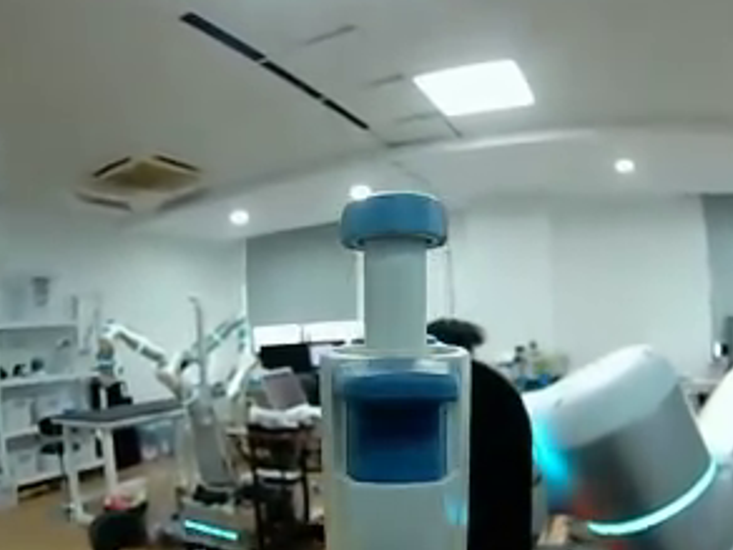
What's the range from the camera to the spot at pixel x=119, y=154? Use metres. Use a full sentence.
The spot at pixel x=119, y=154 sits 3.628 metres from the camera.
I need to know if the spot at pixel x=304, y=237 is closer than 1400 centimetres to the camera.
yes
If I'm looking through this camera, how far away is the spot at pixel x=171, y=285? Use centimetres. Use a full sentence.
The estimated depth of the spot at pixel x=171, y=285 from the camera is 579.4 centimetres.
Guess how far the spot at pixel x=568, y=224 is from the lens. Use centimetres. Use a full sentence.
The range from the camera to the spot at pixel x=568, y=224 is 503.5 centimetres.
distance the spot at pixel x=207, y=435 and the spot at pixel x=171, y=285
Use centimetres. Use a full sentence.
The distance separating the spot at pixel x=207, y=435 and the spot at pixel x=171, y=285 is roughly 336.7 centimetres.
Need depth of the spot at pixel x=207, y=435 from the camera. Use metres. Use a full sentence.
In this image, the depth of the spot at pixel x=207, y=435 is roughly 2.796 metres.
